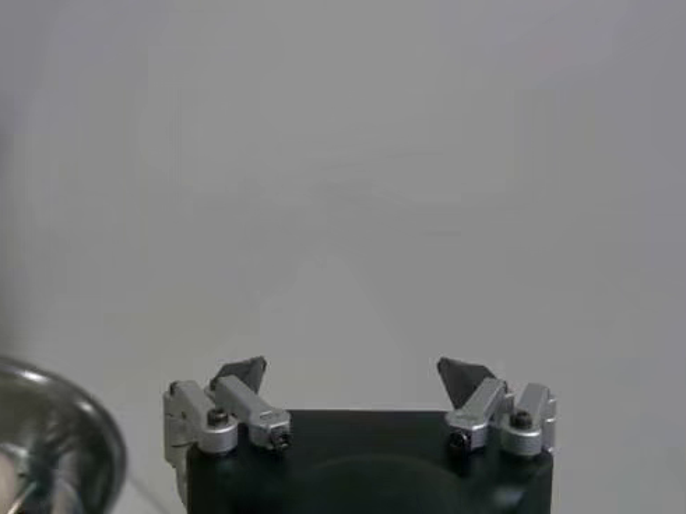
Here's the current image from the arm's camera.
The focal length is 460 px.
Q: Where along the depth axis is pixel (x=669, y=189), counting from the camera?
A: I'd say 14.8 in.
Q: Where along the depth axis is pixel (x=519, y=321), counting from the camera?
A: I'd say 16.5 in.
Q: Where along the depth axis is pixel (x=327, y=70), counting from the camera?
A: I'd say 22.9 in.
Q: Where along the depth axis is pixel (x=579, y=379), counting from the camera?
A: I'd say 15.3 in.
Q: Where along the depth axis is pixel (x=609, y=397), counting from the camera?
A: I'd say 14.8 in.
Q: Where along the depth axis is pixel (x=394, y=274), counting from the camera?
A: I'd say 19.2 in.
